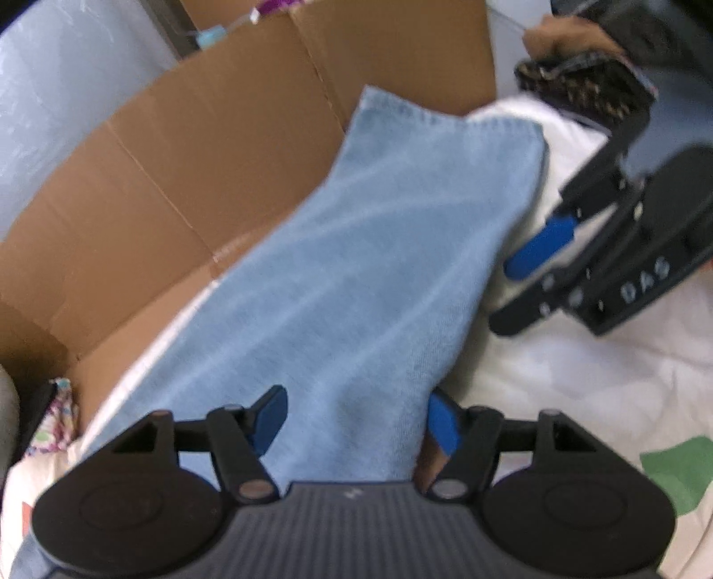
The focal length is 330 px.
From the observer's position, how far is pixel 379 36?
253mm

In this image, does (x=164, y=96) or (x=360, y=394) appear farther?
(x=164, y=96)

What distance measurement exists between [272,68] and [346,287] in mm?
245

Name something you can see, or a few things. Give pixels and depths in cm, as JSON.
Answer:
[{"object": "white sheet", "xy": [579, 379], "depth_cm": 14.5}]

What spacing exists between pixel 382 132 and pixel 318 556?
0.360 metres

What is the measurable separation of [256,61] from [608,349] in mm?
384

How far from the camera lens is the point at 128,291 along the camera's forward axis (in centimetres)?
37.4

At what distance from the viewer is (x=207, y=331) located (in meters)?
0.260

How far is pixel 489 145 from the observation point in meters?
0.266

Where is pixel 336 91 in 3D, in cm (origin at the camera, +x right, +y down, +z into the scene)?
(-1.2, -22.6, 30.0)

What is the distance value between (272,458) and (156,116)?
1.098 ft

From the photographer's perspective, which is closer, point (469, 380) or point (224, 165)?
point (469, 380)

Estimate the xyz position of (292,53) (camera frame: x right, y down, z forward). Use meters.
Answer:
(-0.057, -0.255, 0.262)

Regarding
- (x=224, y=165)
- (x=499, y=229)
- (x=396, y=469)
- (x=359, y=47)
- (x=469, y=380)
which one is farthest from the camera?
(x=224, y=165)

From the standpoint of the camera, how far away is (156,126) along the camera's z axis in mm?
262

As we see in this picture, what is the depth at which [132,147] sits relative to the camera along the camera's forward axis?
0.264 metres

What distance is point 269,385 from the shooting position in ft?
0.690

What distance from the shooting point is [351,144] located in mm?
327
